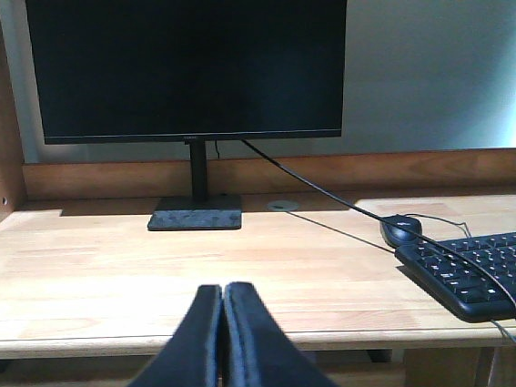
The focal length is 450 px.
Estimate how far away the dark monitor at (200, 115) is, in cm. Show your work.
Physical size ≈ 53.7 cm
Opposite edges: (41, 115), (341, 115)
Size in the image = 341 − 41 = 300 px
Depth = focal length × physical size ÷ size in the image = 450 × 53.7 ÷ 300 = 80.5 cm
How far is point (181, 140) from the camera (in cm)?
83.8
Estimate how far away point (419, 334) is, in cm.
52.1
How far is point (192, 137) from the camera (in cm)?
83.4
